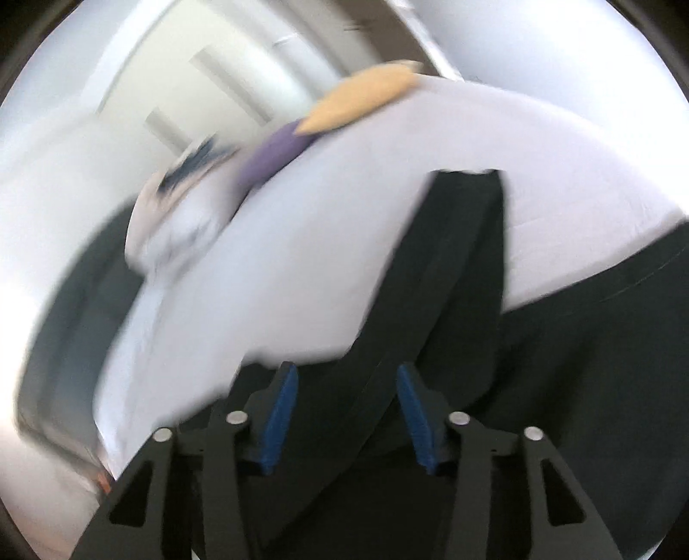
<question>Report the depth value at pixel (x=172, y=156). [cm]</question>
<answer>195.6</answer>
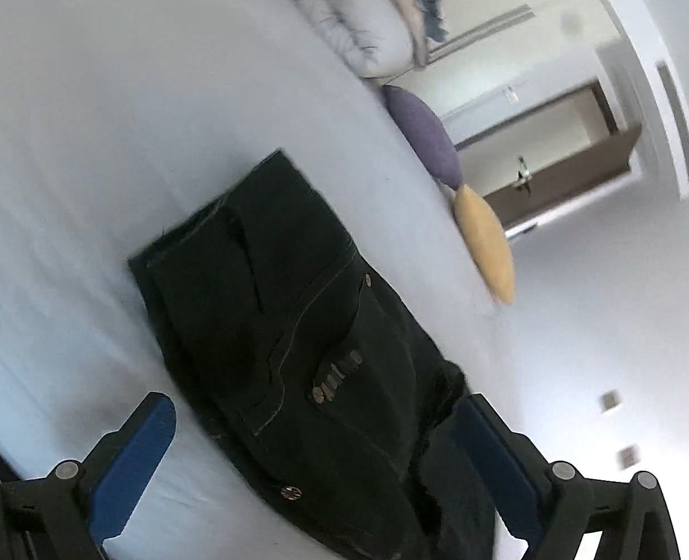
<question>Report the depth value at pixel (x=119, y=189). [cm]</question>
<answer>17.1</answer>
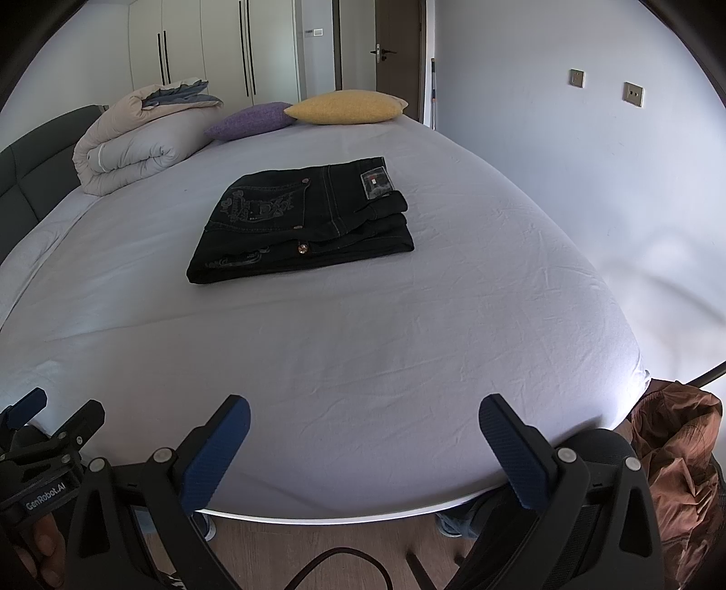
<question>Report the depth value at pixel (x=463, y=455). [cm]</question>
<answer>16.2</answer>
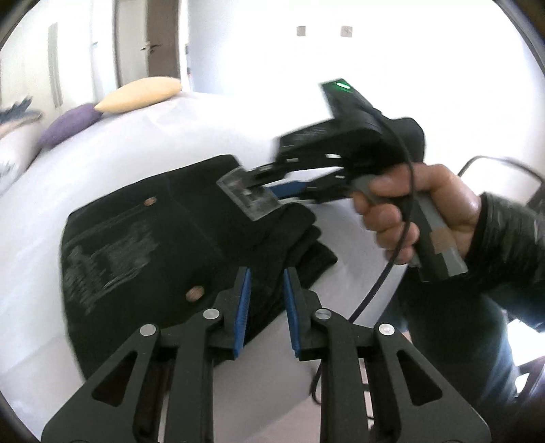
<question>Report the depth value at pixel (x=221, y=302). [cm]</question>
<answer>8.7</answer>
